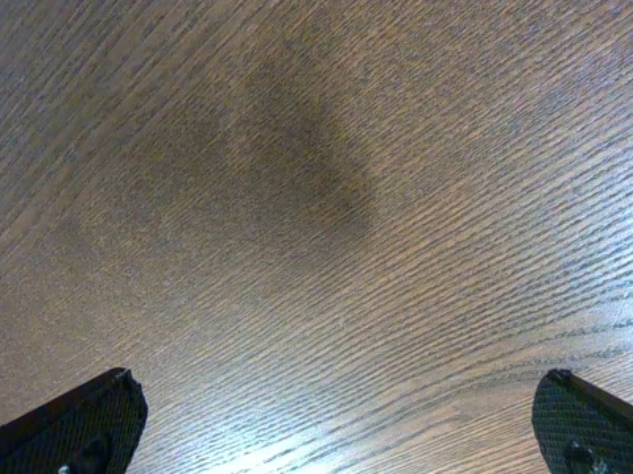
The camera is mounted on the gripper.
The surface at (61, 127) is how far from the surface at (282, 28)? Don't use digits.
Ten centimetres.
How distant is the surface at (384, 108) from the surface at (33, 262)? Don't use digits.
Eighteen centimetres.
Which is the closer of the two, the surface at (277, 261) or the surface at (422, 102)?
The surface at (422, 102).
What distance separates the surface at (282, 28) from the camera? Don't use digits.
Fifteen centimetres.
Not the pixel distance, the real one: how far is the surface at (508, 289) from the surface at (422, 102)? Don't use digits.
Seven centimetres.
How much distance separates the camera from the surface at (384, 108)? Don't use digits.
Fourteen centimetres.
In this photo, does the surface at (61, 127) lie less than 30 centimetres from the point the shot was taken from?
Yes.
